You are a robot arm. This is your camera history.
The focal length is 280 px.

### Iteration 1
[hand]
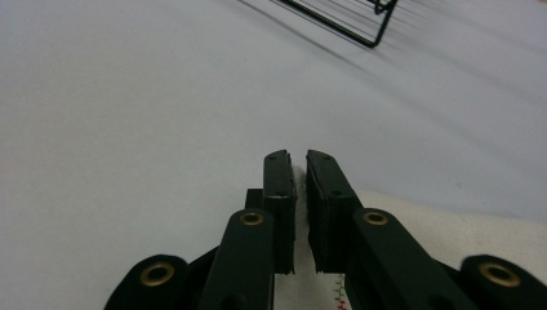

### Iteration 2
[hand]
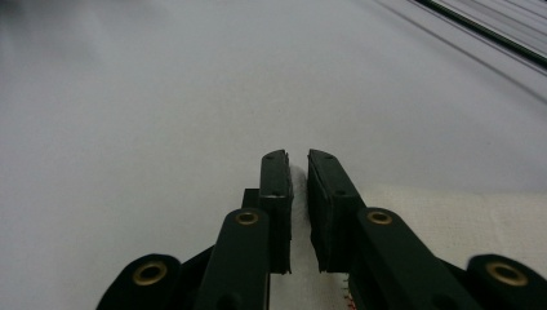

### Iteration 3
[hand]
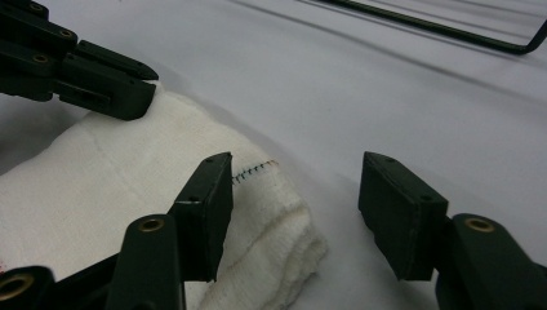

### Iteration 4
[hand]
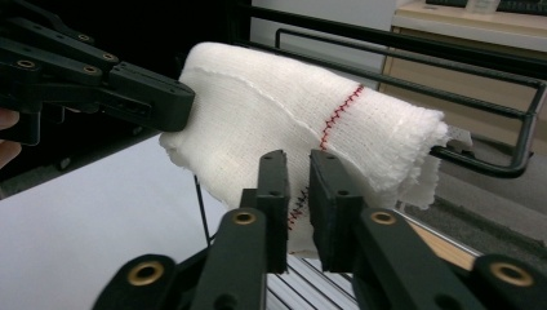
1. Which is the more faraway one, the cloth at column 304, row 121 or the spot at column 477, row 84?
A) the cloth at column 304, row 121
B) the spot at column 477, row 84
B
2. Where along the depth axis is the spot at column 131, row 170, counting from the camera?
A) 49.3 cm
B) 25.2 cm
A
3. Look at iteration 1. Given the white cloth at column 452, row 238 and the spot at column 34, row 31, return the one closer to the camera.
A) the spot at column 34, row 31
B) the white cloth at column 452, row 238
B
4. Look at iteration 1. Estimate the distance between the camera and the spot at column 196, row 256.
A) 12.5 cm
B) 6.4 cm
A
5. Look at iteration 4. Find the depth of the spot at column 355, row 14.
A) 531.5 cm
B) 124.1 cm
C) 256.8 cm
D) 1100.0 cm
B
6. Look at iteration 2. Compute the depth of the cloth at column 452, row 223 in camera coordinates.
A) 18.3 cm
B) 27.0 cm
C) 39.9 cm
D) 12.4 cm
D
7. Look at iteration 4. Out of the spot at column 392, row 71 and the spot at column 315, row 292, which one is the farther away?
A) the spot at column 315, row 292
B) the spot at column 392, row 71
B
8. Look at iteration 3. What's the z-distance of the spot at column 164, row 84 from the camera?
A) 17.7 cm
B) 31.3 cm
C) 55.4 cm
A
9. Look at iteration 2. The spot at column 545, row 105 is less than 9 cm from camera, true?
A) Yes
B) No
B
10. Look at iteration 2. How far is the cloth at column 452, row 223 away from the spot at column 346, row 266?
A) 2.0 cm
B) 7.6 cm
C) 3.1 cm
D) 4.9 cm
B
